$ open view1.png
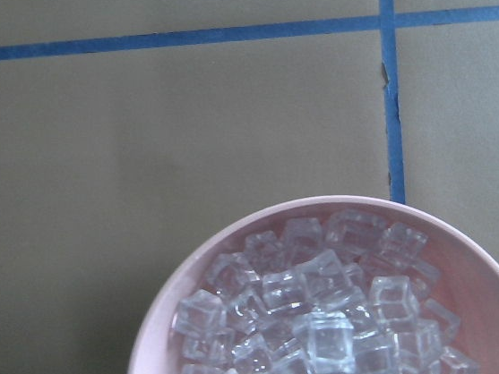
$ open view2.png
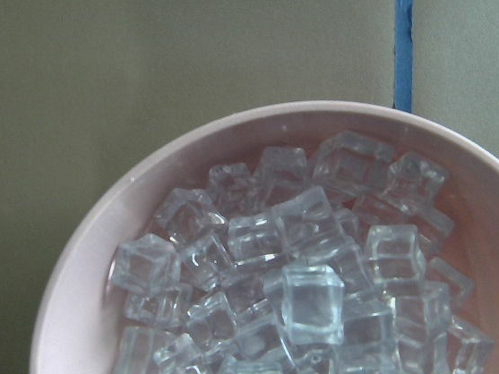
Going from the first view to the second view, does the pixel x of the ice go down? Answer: no
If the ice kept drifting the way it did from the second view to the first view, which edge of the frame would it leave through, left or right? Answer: left
